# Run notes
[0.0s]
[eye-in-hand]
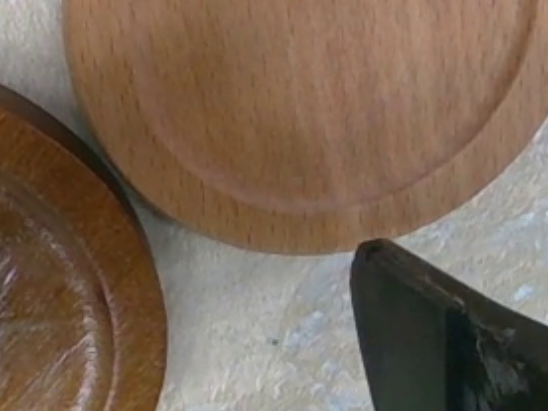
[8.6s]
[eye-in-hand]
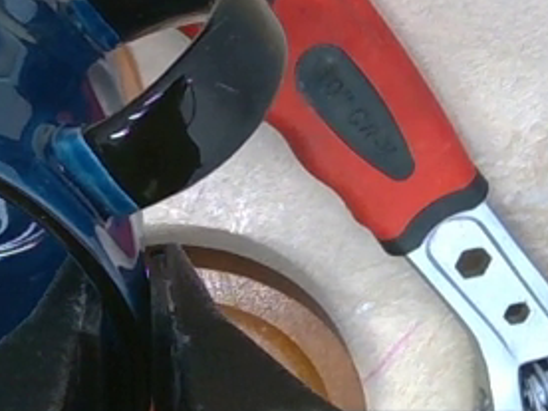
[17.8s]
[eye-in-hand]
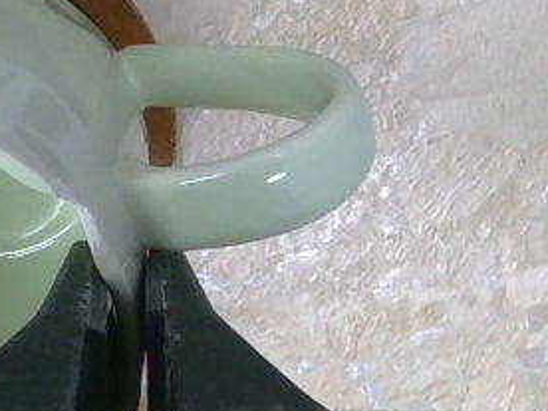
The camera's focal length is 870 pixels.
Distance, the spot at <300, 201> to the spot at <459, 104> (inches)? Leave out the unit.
4.6
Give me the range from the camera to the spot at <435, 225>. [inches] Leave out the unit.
9.8
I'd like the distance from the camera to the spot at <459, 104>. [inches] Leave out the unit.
9.4
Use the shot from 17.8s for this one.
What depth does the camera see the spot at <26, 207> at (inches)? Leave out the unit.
7.3
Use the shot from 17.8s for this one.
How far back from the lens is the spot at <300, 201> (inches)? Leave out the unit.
5.3
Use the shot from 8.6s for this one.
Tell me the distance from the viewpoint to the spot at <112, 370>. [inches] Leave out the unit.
3.5
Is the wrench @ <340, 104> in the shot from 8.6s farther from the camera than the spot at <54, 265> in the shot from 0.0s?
Yes
